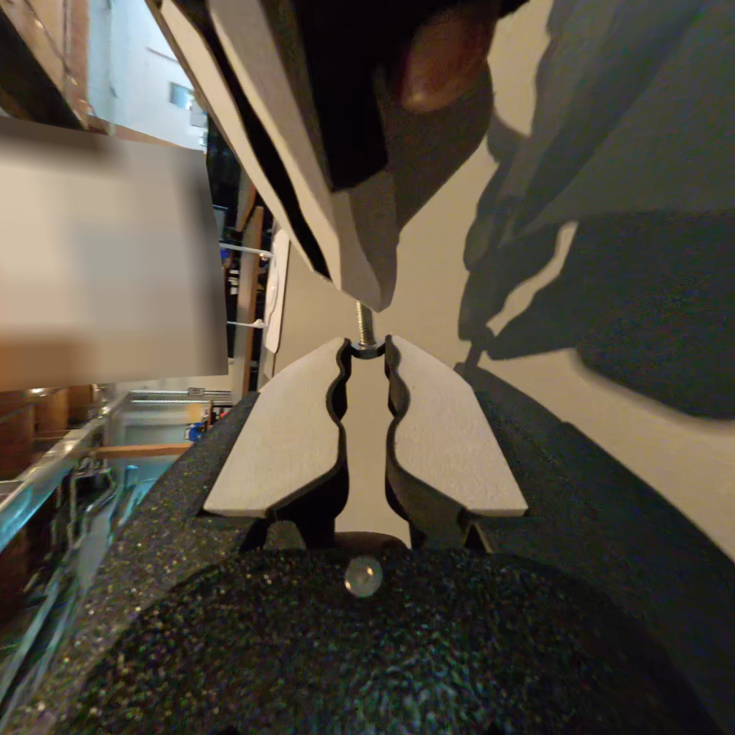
How far do you reckon the surface at (x=60, y=58) is from the surface at (x=321, y=373) (cm)? Use a full sentence.
The distance of the surface at (x=60, y=58) from the surface at (x=321, y=373) is about 778.8 centimetres.
Checking: how far is the surface at (x=425, y=286) from my camera right now (cm)? Use a full sentence.
The estimated depth of the surface at (x=425, y=286) from the camera is 18.7 centimetres.
What's the z-distance of the surface at (x=16, y=42) from the camera (cm)? Use a full sentence.
From the lens, the surface at (x=16, y=42) is about 264.5 centimetres away.
distance camera the surface at (x=490, y=58)
(in cm) Use a full sentence.
The depth of the surface at (x=490, y=58) is 15.1 centimetres.
Give the depth of the surface at (x=60, y=58) relative to the camera. (in cm) Use a full sentence.
The distance between the lens and the surface at (x=60, y=58) is 453.7 centimetres.
What depth does the camera see the surface at (x=289, y=387) at (cm)? Use a full sentence.
The estimated depth of the surface at (x=289, y=387) from the camera is 9.8 centimetres.
How far off is the surface at (x=289, y=387) from the surface at (x=425, y=286) (cm)? Use a full sentence.
The distance separating the surface at (x=425, y=286) and the surface at (x=289, y=387) is roughly 12.1 centimetres.
What's the camera's distance to the surface at (x=321, y=373) (cm)? Use a full sentence.
Along the camera's viewing axis, the surface at (x=321, y=373) is 10.4 centimetres out.
